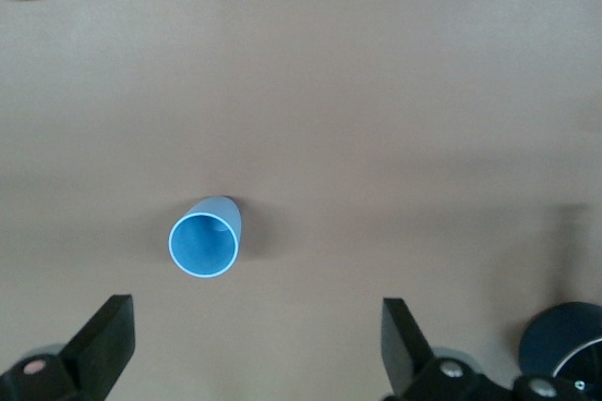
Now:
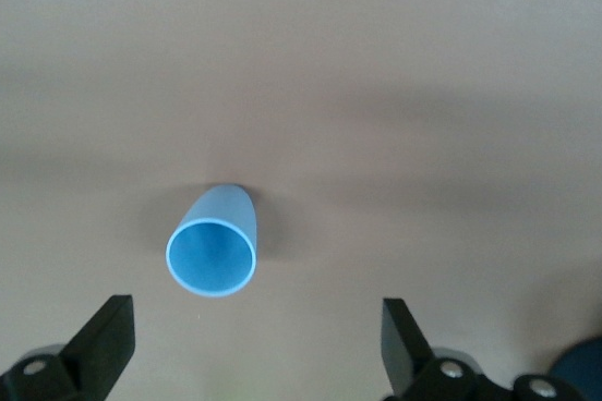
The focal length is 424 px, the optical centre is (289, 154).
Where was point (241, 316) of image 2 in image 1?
[241, 313]
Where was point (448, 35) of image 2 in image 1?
[373, 61]
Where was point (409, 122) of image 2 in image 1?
[355, 131]
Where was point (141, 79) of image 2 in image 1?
[145, 119]
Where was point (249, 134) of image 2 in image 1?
[230, 154]
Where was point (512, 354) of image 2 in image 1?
[484, 331]
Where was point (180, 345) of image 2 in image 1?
[192, 345]
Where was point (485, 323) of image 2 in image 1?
[453, 302]
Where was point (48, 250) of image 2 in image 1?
[79, 266]
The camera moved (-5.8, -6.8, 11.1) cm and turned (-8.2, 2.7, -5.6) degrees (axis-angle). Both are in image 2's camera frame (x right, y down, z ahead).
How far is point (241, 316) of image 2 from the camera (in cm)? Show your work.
Same point in image 1: (241, 313)
Lens distortion: small
With the camera's turn undone = (241, 313) rotated by (8.2, -2.7, 5.6) degrees = (211, 242)
Shift in y = 242 − 316 = -74 px
Pixels from centre = 242 − 154 = 88 px
Depth = (focal length × move down − pixels from centre × move ahead) ÷ shift = (424 × (-6.8) − 88 × 11.1) ÷ (-74) = (-2883.2 − 976.8) ÷ (-74) = -3860 ÷ (-74) = 52.2 cm
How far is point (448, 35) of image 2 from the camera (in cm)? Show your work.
Same point in image 1: (373, 61)
Lens distortion: small
With the camera's turn undone = (373, 61) rotated by (8.2, -2.7, 5.6) degrees = (367, 4)
Shift in x = 367 − 448 = -81 px
Pixels from centre = 367 − 289 = 78 px
Depth = (focal length × move right − pixels from centre × move ahead) ÷ shift = (424 × (-5.8) − 78 × 11.1) ÷ (-81) = (-2459.2 − 865.8) ÷ (-81) = -3325 ÷ (-81) = 41.0 cm
